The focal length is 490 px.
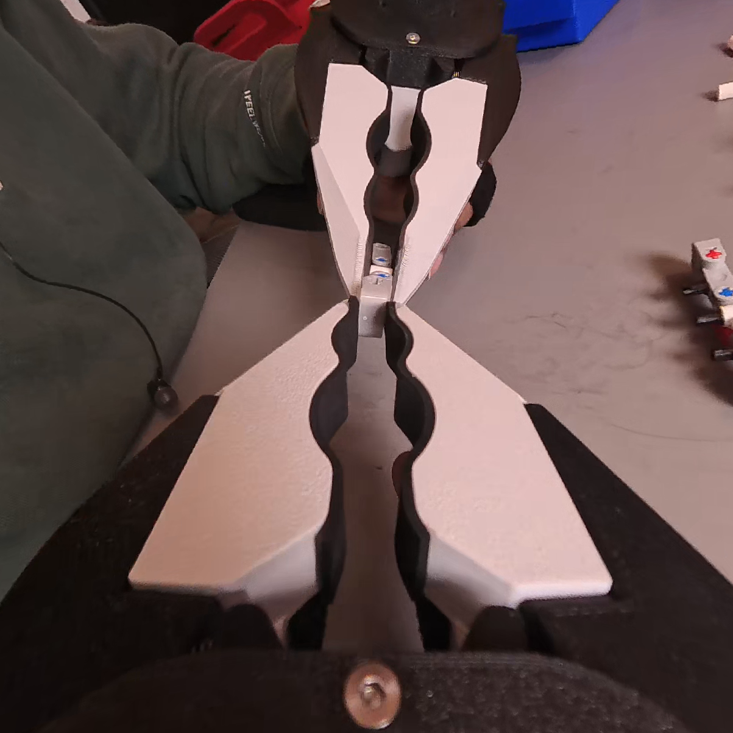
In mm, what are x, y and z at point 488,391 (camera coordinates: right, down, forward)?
(25, 5, 97)

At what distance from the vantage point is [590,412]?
18.1 centimetres

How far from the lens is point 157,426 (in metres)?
0.28

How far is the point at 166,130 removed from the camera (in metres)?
0.38

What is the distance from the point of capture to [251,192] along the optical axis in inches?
15.64

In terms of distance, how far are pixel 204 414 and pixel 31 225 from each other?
249 mm

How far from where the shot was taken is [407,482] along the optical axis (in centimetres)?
7.9

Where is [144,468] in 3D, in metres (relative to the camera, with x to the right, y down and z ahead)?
(-0.036, 0.016, 0.081)

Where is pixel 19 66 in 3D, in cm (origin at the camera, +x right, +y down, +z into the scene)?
(-20.5, -17.9, 29.0)

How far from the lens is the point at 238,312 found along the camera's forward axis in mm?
327

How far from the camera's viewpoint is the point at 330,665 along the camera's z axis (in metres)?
0.05

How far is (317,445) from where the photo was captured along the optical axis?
0.09 metres

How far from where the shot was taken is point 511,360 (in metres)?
0.21

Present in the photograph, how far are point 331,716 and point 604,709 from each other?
0.03 m
